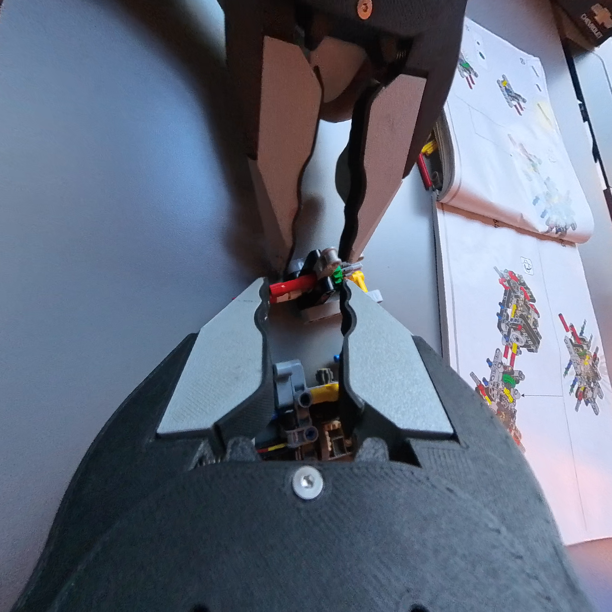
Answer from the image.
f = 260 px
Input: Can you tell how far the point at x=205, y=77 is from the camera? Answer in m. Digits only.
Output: 0.173
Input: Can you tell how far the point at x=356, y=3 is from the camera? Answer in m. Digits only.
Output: 0.092
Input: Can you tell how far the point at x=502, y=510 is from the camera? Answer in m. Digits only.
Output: 0.050
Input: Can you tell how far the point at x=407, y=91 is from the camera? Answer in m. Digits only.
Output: 0.113
